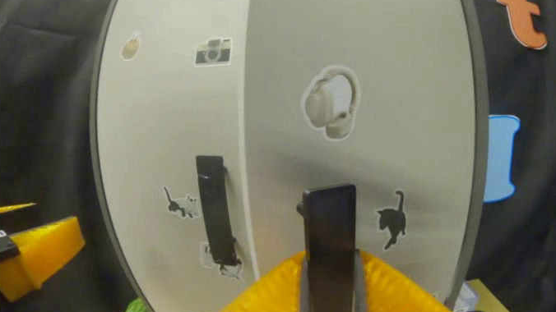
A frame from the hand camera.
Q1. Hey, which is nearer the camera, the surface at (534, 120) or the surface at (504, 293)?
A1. surface at (534, 120)

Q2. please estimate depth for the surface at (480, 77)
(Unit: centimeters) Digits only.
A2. 21.9

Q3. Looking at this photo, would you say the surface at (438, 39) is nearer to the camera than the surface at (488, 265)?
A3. yes

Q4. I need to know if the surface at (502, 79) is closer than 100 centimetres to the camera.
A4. yes

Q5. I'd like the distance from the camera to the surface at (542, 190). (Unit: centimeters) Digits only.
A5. 55.6

